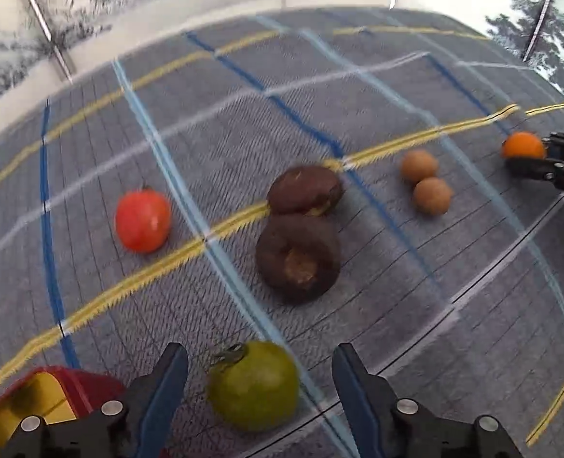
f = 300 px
The green fruit at (254, 391) and the red fruit at (143, 220): which one is nearer to the camera? Reply in plain English.
Answer:
Of the green fruit at (254, 391) and the red fruit at (143, 220), the shallower in depth is the green fruit.
Camera distance of the red tin box at (22, 408) (metres)? Reply in plain English.
Answer:
Looking through the camera, the red tin box at (22, 408) is about 0.080 m away.
Estimate how far from the lens the point at (456, 154) is. (in metres) Reply in plain English.
Answer:
The point at (456, 154) lies at roughly 0.206 m from the camera.
The point at (338, 262) is it farther from camera than the point at (142, 388)? Return a boolean.
Answer:
True
